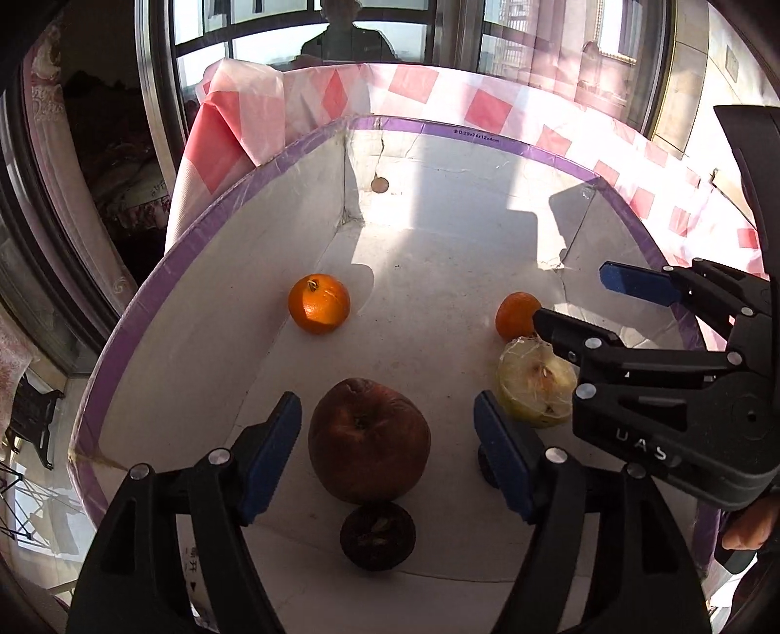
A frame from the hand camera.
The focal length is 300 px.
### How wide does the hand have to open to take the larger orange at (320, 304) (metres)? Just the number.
0.043

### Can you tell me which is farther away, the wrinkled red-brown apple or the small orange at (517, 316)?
small orange

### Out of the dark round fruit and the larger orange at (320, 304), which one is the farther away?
larger orange

